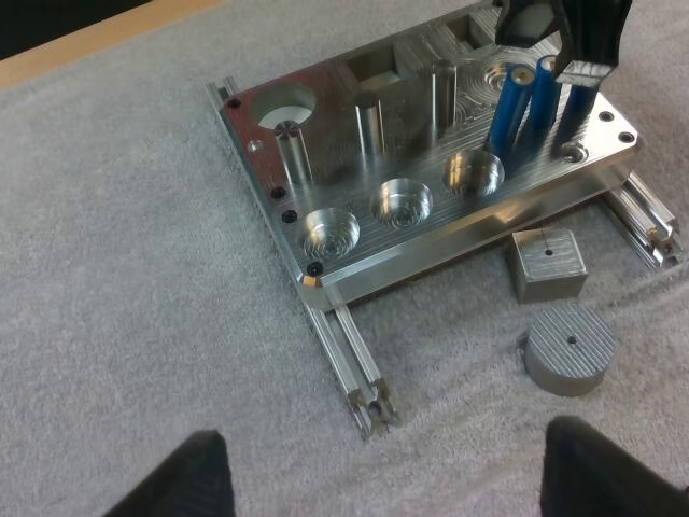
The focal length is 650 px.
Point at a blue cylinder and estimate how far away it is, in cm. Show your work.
Position in the image: (518, 88)
Edge pixels: (496, 155), (525, 66)
Apparent span = √((525 − 496)² + (155 − 66)²) = 94 px
True span ≈ 5.9 cm
Distance from the camera = focal length × true span ÷ apparent span = 650 × 5.9 ÷ 94 = 40.8 cm
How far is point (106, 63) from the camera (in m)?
0.613
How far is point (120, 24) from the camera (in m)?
0.642
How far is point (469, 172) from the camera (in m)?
0.433
